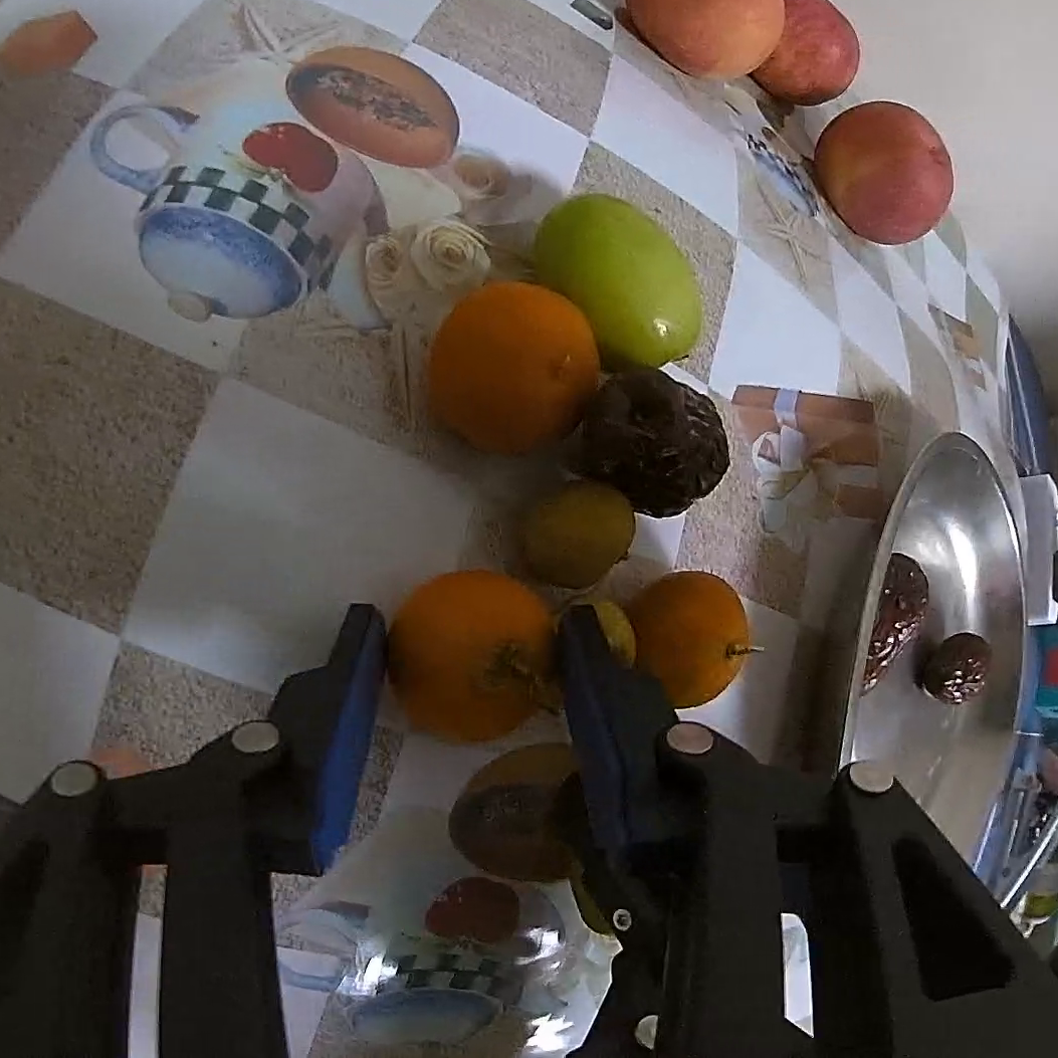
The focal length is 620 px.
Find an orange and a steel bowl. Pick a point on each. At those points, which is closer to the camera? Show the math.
Orange: pixel (511, 375), depth ≈ 12.5 cm
Steel bowl: pixel (953, 520), depth ≈ 23.9 cm
Compare the depths: 12.5 < 23.9
Answer: orange
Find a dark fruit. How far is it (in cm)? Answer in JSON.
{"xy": [651, 438], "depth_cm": 12.1}
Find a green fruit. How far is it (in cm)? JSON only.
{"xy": [601, 252], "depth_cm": 13.8}
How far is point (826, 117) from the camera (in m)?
0.288
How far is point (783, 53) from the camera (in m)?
0.231
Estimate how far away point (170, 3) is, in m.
0.133
